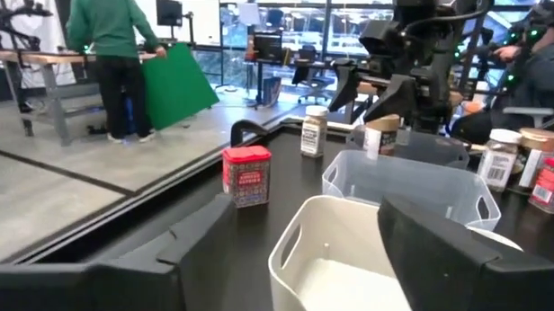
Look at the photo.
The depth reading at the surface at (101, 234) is 0.4 meters.
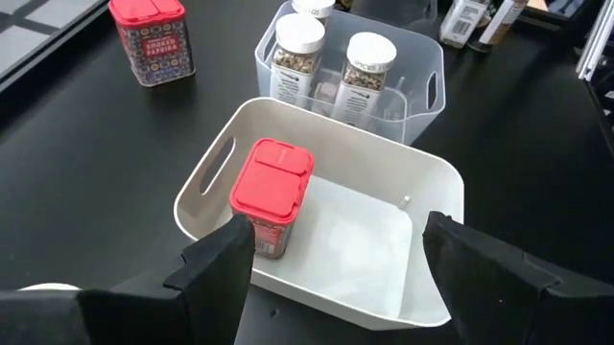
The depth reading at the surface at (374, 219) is 0.3 meters.
